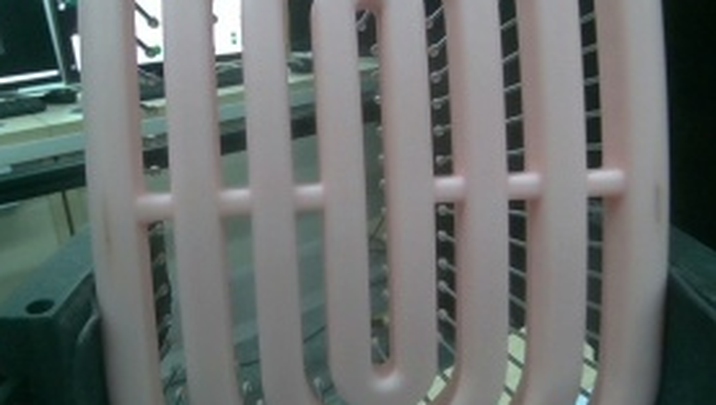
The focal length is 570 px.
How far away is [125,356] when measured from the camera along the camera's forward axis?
0.072 m

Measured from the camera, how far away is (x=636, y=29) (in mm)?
72

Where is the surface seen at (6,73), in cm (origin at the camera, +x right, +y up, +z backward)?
(-89.0, 32.5, -135.2)

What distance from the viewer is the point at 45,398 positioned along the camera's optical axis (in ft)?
0.216

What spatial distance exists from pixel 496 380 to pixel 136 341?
0.047 meters

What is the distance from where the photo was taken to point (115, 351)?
72mm

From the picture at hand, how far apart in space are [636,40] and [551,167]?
19mm

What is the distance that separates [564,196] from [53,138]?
1.234 meters

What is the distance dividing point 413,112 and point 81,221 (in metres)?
1.344

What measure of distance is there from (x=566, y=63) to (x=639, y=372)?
0.134 ft

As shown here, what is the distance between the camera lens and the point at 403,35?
6.9cm

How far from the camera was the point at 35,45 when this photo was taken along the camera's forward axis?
136.9 cm

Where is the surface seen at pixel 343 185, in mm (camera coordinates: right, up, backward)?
(-2, 2, -69)

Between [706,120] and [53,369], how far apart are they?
1166 mm

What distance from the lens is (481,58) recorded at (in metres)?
0.070

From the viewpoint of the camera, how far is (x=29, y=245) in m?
1.177

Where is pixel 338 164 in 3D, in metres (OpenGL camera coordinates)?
(-0.003, 0.005, -0.069)

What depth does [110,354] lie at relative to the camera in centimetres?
7.2
